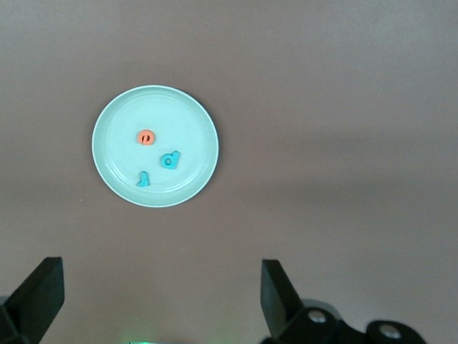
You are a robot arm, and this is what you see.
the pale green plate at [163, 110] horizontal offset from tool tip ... 0.024 m to the left
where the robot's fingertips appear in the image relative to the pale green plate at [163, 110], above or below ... below
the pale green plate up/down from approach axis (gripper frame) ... 0.070 m up
